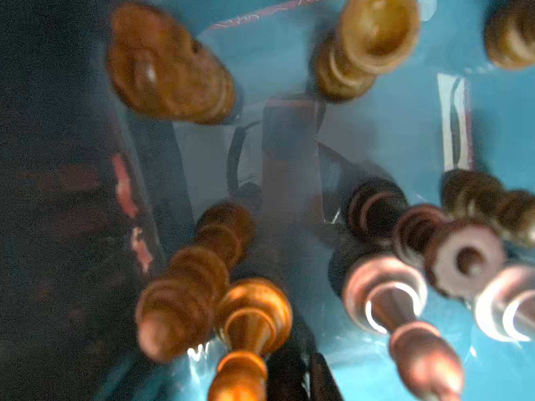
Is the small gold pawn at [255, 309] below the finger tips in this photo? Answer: No.
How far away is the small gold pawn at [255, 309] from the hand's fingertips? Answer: 33 mm.
